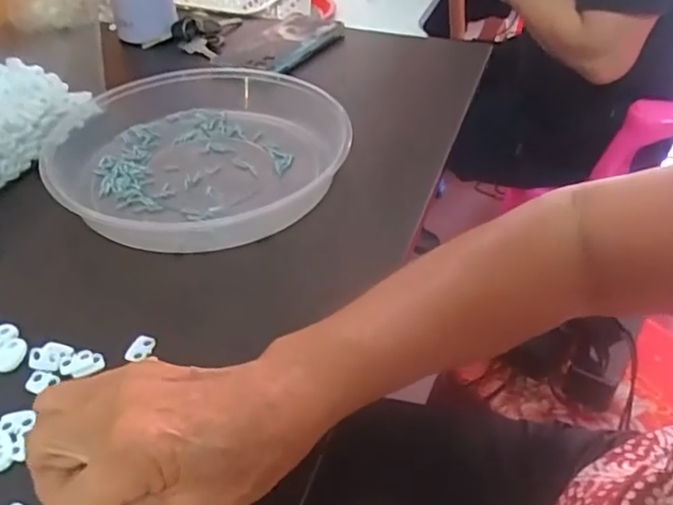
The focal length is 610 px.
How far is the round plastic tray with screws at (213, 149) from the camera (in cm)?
50.8
